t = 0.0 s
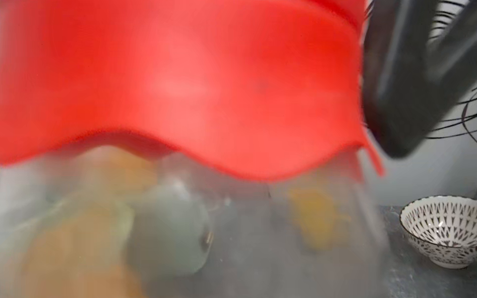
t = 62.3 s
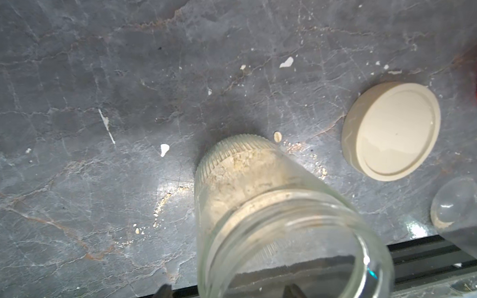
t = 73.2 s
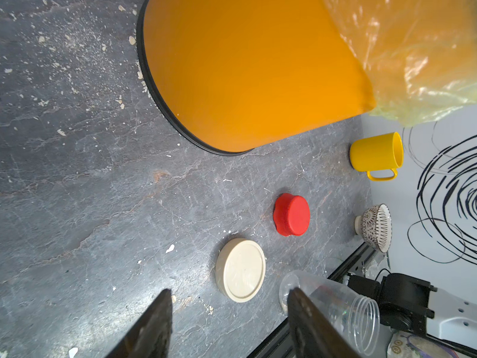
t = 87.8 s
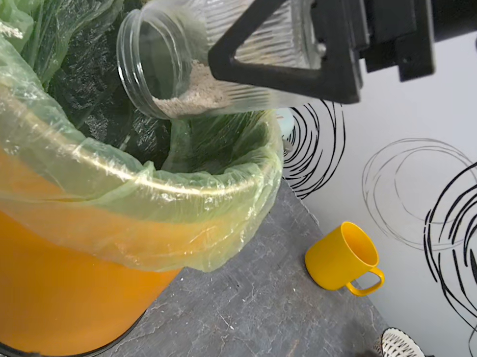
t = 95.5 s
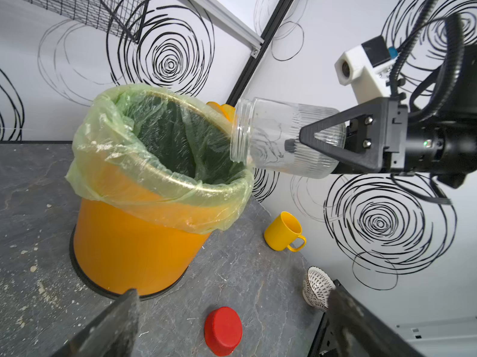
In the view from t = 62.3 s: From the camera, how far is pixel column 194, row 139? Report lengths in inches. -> Close to 7.2 inches.
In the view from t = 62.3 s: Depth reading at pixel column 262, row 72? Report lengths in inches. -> Around 7.2 inches.
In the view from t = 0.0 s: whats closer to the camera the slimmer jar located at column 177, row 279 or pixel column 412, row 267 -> The slimmer jar located at column 177, row 279 is closer.
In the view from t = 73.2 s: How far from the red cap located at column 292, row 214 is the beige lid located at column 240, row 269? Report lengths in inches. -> It comes to 4.8 inches.
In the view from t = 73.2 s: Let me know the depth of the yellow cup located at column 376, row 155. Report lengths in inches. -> Looks like 19.7 inches.
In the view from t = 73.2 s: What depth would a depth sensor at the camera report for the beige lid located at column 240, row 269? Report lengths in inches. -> The beige lid located at column 240, row 269 sits about 11.0 inches away.
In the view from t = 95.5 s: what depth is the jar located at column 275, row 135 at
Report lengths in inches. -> Somewhere near 8.9 inches.
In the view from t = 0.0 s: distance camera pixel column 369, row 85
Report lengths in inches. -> The camera is 2.6 inches from pixel column 369, row 85.
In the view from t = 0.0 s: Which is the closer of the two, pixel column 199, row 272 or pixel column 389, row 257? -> I'd say pixel column 199, row 272.
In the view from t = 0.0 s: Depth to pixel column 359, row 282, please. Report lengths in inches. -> Its depth is about 3.4 inches.
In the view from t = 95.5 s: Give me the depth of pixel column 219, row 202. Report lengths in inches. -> It's 9.6 inches away.
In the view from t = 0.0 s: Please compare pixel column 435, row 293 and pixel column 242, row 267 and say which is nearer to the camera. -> Pixel column 242, row 267 is the nearer one.
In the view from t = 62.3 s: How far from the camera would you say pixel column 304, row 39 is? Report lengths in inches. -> Looks like 7.2 inches.
